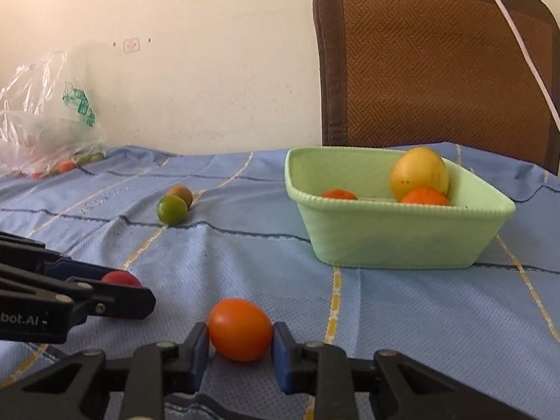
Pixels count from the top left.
Suppose a laser rangefinder on the camera measures both. Which reflection returns later, the green fruit near <172, 210> or the larger orange near <239, 330>?
The green fruit
Suppose the image is mirrored so that its top and bottom trade places. Is the plastic bag near <39, 127> then on the left or right side?
Left
If you guide a person facing the camera toward the pale green plastic basket near <374, 231> by clock directions, with 12 straight ahead, is it closer to 9 o'clock or 3 o'clock?
9 o'clock
Does the plastic bag near <39, 127> appear somewhere other than left of the photo's centre?
No
